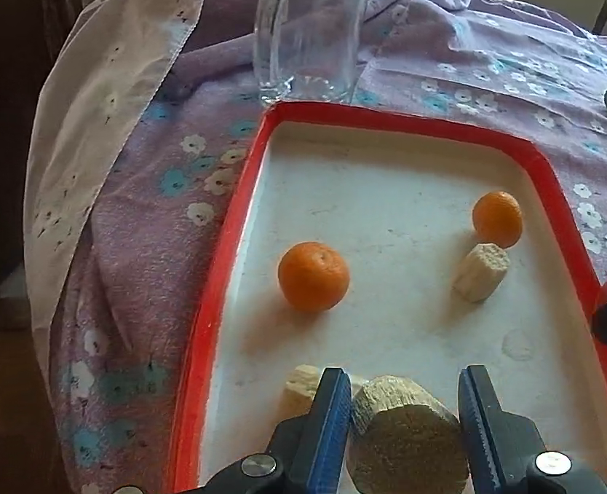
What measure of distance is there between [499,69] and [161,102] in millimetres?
381

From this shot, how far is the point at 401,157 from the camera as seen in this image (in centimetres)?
31.9

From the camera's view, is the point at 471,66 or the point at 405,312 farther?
the point at 471,66

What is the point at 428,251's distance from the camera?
10.26 inches

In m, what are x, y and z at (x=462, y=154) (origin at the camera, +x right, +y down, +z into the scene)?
(0.119, -0.071, 0.320)

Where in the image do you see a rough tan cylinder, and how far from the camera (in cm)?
[410,453], 10.1 cm

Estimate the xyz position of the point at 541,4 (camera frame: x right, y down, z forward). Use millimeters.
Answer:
(832, -932, 1324)

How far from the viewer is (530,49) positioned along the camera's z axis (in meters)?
0.546

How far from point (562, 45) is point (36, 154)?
0.737 m

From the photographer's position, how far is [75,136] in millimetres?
344

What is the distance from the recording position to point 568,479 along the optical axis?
60mm

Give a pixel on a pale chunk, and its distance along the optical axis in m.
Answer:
[480,272], 0.222 m

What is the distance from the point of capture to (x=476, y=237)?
10.63 inches

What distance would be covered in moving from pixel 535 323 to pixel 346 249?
118mm

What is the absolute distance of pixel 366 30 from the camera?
459mm

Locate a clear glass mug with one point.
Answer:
(319, 16)

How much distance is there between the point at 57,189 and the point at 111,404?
19.8 centimetres

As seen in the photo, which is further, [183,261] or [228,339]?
[183,261]

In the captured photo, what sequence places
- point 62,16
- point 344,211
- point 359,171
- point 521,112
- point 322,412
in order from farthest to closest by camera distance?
1. point 62,16
2. point 521,112
3. point 359,171
4. point 344,211
5. point 322,412

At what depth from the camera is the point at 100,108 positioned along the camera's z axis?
0.348m

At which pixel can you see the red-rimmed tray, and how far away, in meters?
(224, 234), 0.226 meters
